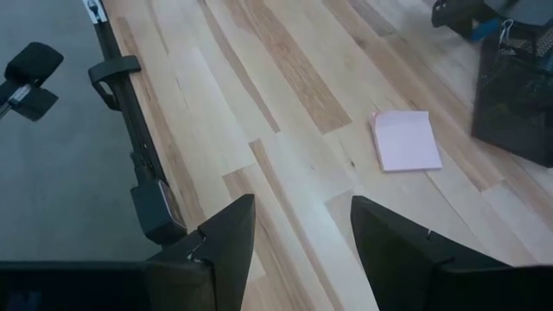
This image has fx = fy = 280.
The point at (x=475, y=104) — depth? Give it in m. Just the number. 0.39
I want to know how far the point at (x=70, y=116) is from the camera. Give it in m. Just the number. 1.24
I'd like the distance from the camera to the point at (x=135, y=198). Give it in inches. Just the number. 9
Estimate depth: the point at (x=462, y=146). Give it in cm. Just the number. 36
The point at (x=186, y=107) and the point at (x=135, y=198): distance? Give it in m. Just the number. 0.14
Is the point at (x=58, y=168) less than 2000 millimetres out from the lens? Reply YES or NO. YES
